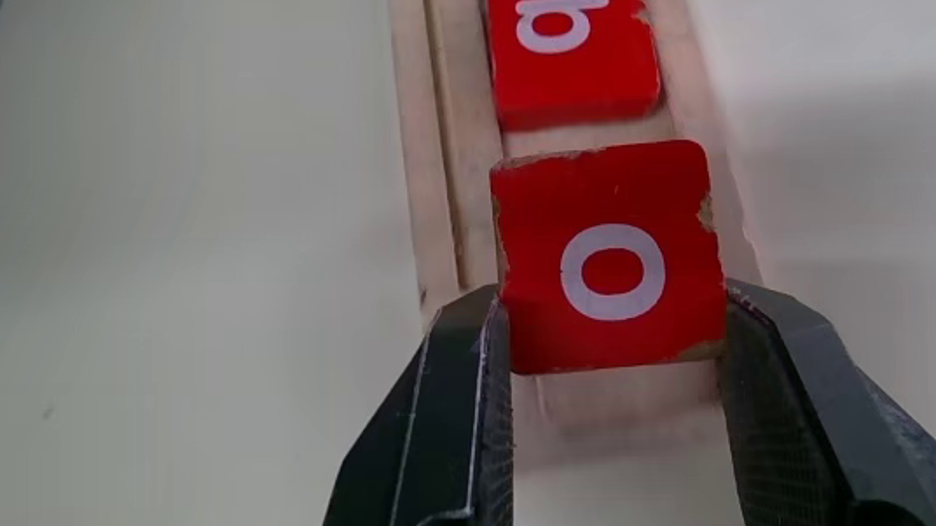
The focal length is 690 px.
Could a parallel gripper set to 0.01 meters close around the red block @ (612,271)? (yes/no)

no

How far does the red block @ (612,271) lie from the point of view of this shot, in meters? No need to be exact.

~0.09 meters

